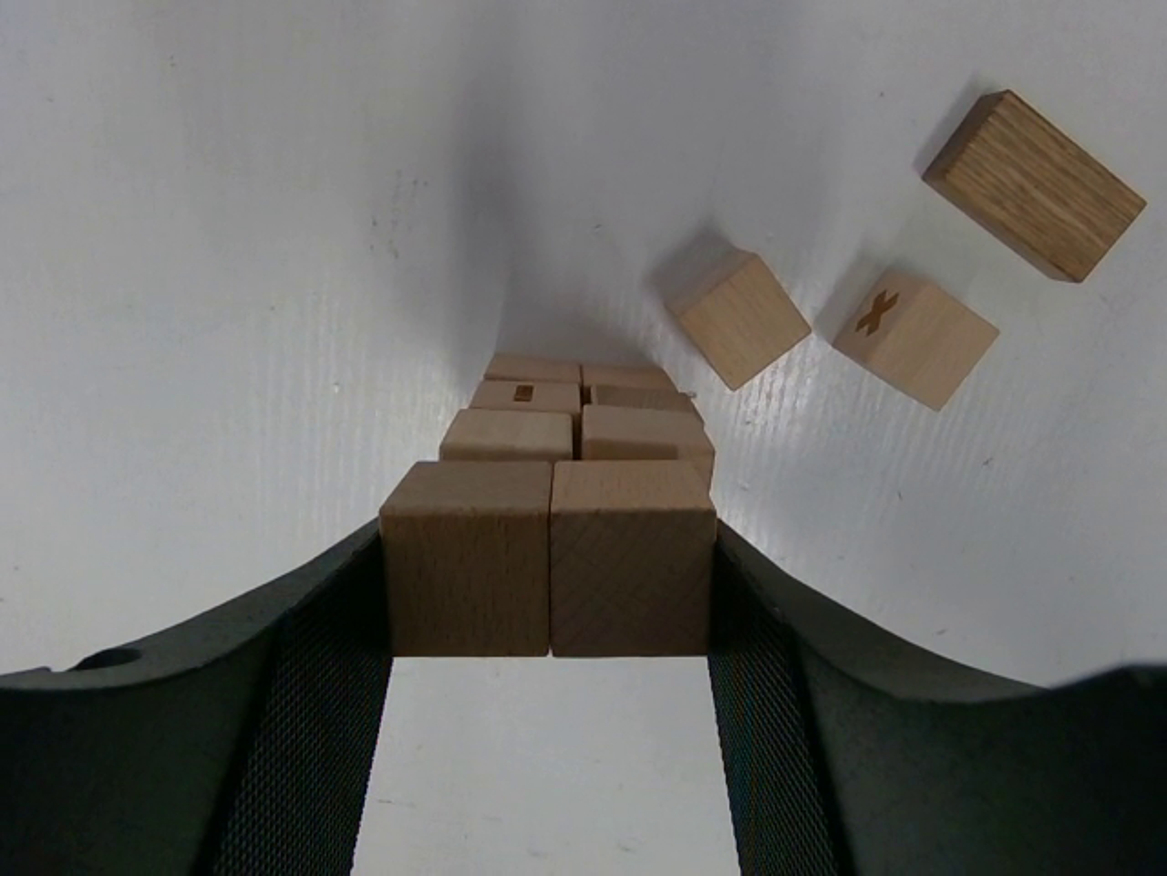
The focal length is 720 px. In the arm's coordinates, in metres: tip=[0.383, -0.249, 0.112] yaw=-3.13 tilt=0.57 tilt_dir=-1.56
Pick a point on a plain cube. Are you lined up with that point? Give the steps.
Plain cube: at (633, 524)
Going straight down, the gripper lands at: (552, 527)
Gap right in the picture ≈ 0.015 m
Gap up in the picture ≈ 0.010 m
Picture right, in the arm's axes = (cos(yaw), sin(yaw)) = (cos(-3.13), sin(-3.13)) = (-1.000, -0.012)
Picture up, in the arm's axes = (-sin(yaw), cos(yaw)) = (0.012, -1.000)
Move = gap right · picture right + gap up · picture up = 0.015 · (-1.000, -0.012) + 0.010 · (0.012, -1.000) = (-0.015, -0.010) m
Goal = tip + move = (0.383, -0.249) + (-0.015, -0.010) = (0.368, -0.259) m
Distance to move = √((-0.015)² + (-0.010)²) = 0.018 m
Lined up (within 0.02 m)? 0.018 < 0.02, so yes
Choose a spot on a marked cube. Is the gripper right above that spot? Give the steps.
Marked cube: at (914, 336)
Going straight down, the gripper lands at: (552, 527)
Gap right in the picture ≈ 0.104 m
Gap up in the picture ≈ 0.029 m
Picture right, in the arm's axes = (cos(yaw), sin(yaw)) = (cos(-3.13), sin(-3.13)) = (-1.000, -0.012)
Picture up, in the arm's axes = (-sin(yaw), cos(yaw)) = (0.012, -1.000)
Move = gap right · picture right + gap up · picture up = 0.104 · (-1.000, -0.012) + 0.029 · (0.012, -1.000) = (-0.104, -0.030) m
Goal = tip + move = (0.383, -0.249) + (-0.104, -0.030) = (0.279, -0.279) m
Distance to move = √((-0.104)² + (-0.030)²) = 0.108 m
Lined up (within 0.02 m)? 0.108 ≥ 0.02, so no
